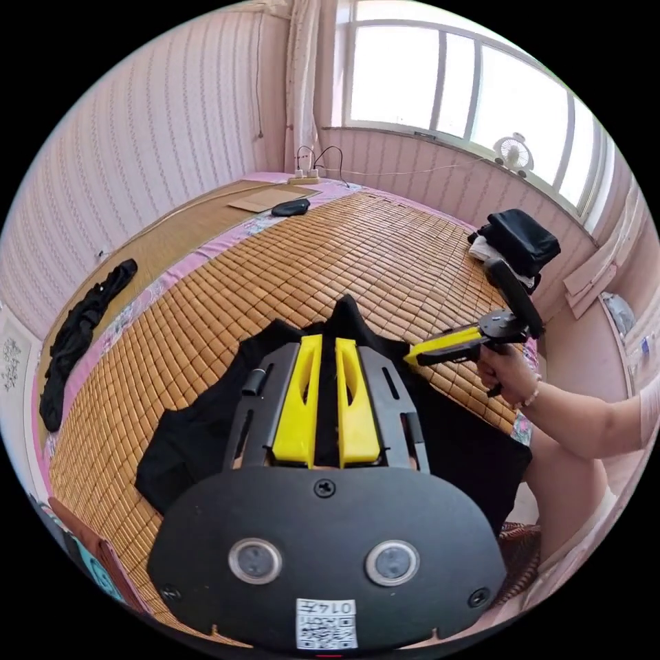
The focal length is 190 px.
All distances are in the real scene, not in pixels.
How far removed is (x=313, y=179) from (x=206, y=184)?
962mm

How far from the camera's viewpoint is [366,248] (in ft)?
1.840

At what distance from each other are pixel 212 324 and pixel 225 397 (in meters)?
0.186

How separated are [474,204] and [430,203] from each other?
0.372 m

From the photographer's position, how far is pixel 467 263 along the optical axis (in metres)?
0.550

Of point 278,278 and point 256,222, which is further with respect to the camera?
point 256,222

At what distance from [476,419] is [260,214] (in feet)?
3.368

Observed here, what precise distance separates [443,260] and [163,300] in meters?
0.894

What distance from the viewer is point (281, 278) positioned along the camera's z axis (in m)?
0.475

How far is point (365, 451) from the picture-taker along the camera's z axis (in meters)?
0.062

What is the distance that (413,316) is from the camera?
0.408 metres

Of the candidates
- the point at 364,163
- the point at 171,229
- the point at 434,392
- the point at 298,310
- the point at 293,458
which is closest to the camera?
the point at 293,458

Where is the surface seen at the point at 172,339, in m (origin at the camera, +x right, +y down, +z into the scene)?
(-0.383, 0.007, 0.374)

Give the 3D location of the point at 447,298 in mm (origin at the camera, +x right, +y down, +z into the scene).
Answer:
(300, -99, 447)

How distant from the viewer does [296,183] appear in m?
1.026

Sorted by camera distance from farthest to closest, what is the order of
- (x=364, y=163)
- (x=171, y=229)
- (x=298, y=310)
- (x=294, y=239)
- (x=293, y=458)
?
(x=364, y=163)
(x=171, y=229)
(x=294, y=239)
(x=298, y=310)
(x=293, y=458)

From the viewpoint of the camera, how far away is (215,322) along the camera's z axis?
398 millimetres

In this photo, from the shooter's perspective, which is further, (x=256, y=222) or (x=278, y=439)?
(x=256, y=222)

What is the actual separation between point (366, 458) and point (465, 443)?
12.69 inches

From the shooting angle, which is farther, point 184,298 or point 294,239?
point 294,239

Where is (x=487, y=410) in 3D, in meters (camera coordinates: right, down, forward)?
(0.298, 0.141, 0.283)

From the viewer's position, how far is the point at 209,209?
86.0cm

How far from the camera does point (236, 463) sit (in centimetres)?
5.6
